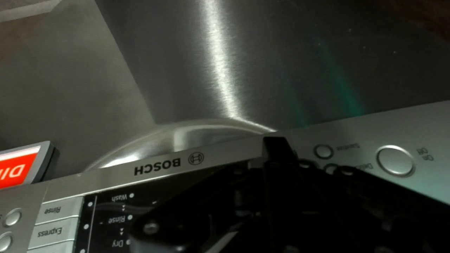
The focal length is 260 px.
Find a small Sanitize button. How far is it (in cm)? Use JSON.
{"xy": [323, 151], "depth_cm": 17.7}
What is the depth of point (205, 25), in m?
0.40
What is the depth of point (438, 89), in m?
0.23
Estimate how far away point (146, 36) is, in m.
0.41
